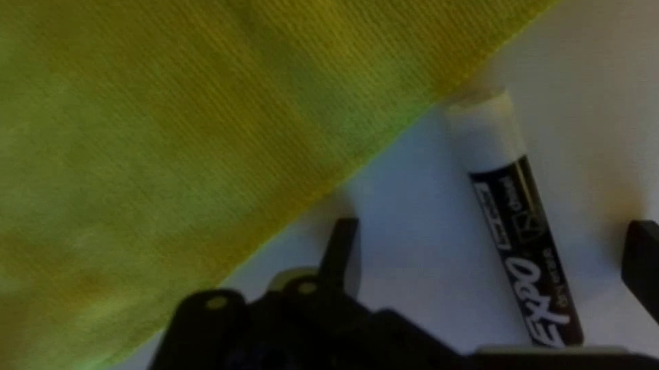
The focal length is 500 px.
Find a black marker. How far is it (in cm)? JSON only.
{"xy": [529, 253], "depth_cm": 14.0}
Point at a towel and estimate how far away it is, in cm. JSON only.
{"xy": [165, 90], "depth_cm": 13.7}
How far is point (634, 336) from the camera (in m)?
0.169
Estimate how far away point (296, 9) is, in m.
0.131
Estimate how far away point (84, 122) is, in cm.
14.0
